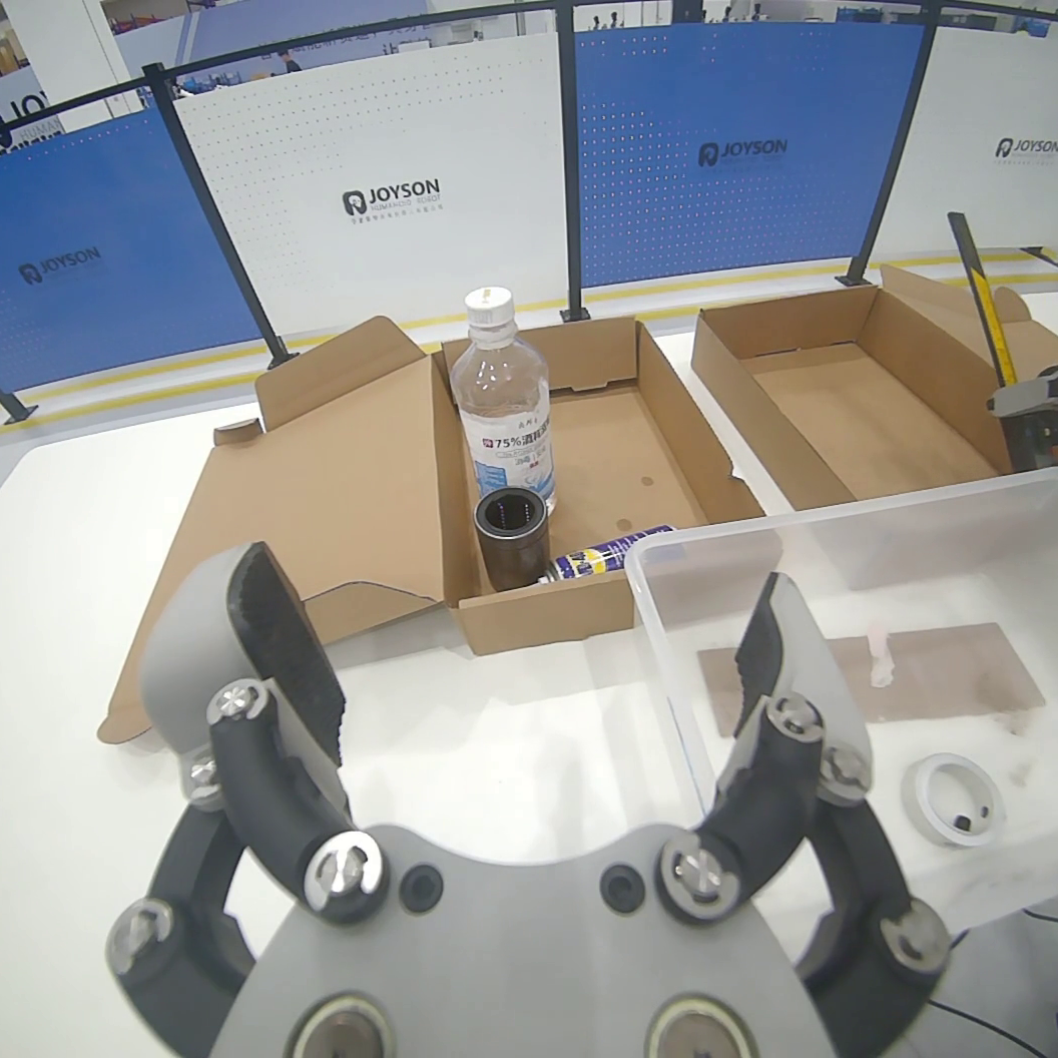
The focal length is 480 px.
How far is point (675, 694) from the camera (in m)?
0.220
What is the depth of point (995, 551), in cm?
32.3
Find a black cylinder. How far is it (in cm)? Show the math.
Position in the image: (512, 536)
Endpoints: (479, 544), (548, 530)
Apparent span = sqrt((548 - 479)^2 + (544 - 530)^2) = 70 px
Actual span: about 4.7 cm
Distance = focal length * actual span / apparent span = 480 * 4.7 / 70 = 32.2 cm
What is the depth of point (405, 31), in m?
1.624
